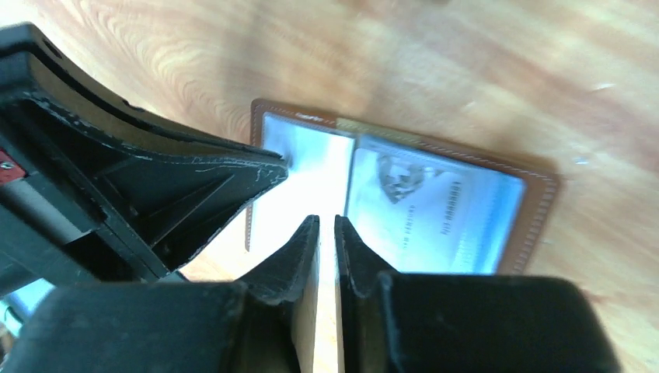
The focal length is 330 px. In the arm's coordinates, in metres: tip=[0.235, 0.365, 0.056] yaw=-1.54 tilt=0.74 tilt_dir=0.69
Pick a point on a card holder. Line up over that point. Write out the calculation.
Card holder: pixel (479, 224)
Spot straight below the gripper: (347, 200)
Offset right in the picture ≈ 0.065 m
Offset up in the picture ≈ 0.004 m
Picture right, in the arm's axes = (cos(yaw), sin(yaw)) = (cos(-1.54), sin(-1.54)) = (0.031, -1.000)
Picture up, in the arm's axes = (-sin(yaw), cos(yaw)) = (1.000, 0.031)
Move = offset right · picture right + offset up · picture up = 0.065 · (0.031, -1.000) + 0.004 · (1.000, 0.031) = (0.006, -0.065) m
New position = tip + move = (0.235, 0.365) + (0.006, -0.065) = (0.241, 0.300) m
Length of the move = √(0.006² + (-0.065)²) = 0.065 m
Lined up before the move (within 0.02 m)? 0.065 ≥ 0.02, so no
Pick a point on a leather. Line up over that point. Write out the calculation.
Leather: pixel (541, 179)
Spot straight below the gripper: (347, 200)
Offset right in the picture ≈ 0.085 m
Offset up in the picture ≈ 0.023 m
Picture right, in the arm's axes = (cos(yaw), sin(yaw)) = (cos(-1.54), sin(-1.54)) = (0.031, -1.000)
Picture up, in the arm's axes = (-sin(yaw), cos(yaw)) = (1.000, 0.031)
Move = offset right · picture right + offset up · picture up = 0.085 · (0.031, -1.000) + 0.023 · (1.000, 0.031) = (0.026, -0.084) m
New position = tip + move = (0.235, 0.365) + (0.026, -0.084) = (0.261, 0.281) m
Length of the move = √(0.026² + (-0.084)²) = 0.088 m
Lined up before the move (within 0.02 m)? 0.088 ≥ 0.02, so no
